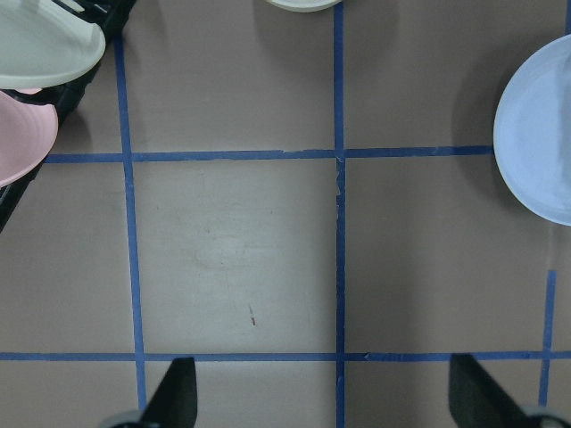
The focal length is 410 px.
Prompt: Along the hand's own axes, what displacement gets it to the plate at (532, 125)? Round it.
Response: The fingertips will meet the plate at (532, 125) after a gripper-frame move of 10 inches to the right, 5 inches up and 13 inches forward.

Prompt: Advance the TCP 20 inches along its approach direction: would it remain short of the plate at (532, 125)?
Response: No.

